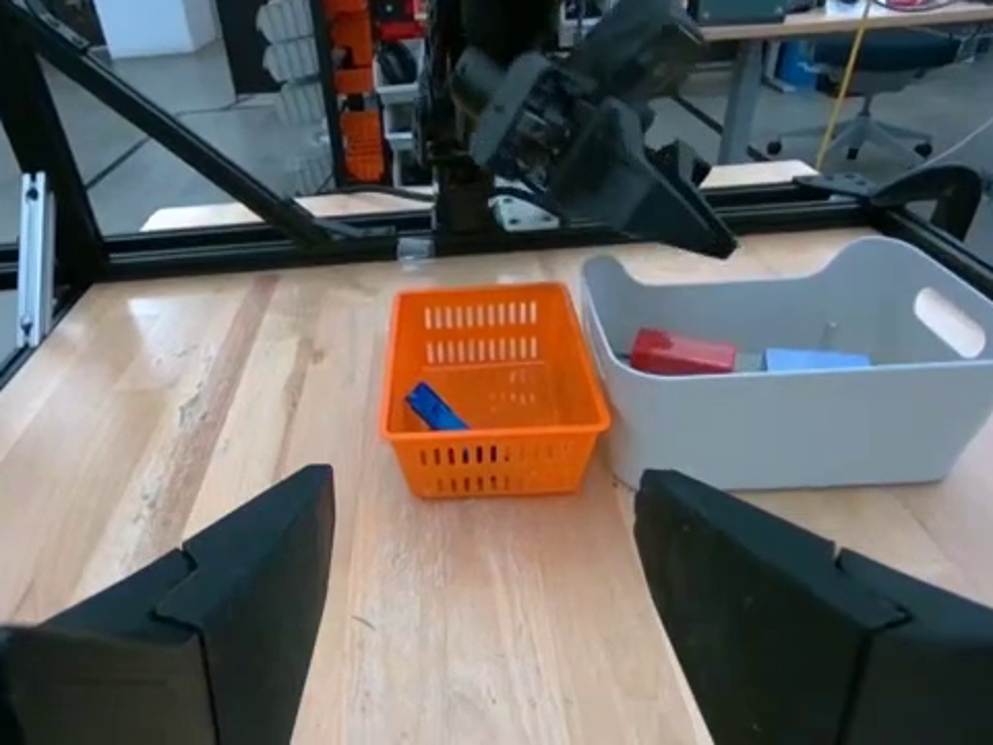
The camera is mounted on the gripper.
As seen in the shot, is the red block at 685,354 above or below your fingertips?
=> above
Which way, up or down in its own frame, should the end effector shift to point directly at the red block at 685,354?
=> down
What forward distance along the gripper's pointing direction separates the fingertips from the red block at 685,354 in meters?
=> 0.269
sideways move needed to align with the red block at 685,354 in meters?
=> right: 0.145
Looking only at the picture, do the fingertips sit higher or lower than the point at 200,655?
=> higher
